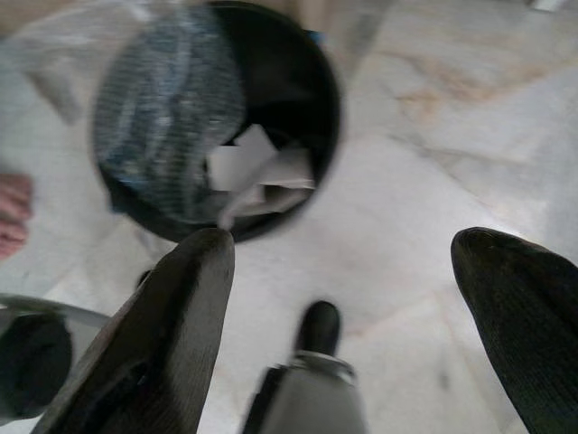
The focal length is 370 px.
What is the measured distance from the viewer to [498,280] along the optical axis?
7.8cm

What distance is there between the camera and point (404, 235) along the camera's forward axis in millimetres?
627

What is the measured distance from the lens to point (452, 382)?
59.9 cm

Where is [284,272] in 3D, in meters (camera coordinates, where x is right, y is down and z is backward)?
(-0.006, 0.104, -0.636)

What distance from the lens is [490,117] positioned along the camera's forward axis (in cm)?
63.5

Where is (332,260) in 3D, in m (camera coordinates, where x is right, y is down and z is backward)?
(0.078, 0.083, -0.630)

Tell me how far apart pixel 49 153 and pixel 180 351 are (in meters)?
0.849

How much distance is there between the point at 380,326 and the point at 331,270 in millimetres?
124

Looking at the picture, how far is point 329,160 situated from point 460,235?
0.993 ft

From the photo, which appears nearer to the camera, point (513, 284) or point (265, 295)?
point (513, 284)

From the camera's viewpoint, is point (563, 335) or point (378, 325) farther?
point (378, 325)

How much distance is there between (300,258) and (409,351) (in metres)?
0.239

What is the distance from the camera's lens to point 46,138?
0.764 metres

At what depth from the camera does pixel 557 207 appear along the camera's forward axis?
616 mm

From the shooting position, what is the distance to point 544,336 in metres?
0.065

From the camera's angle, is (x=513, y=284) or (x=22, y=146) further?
(x=22, y=146)

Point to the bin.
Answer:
(280, 81)

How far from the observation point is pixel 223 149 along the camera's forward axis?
60.9 centimetres
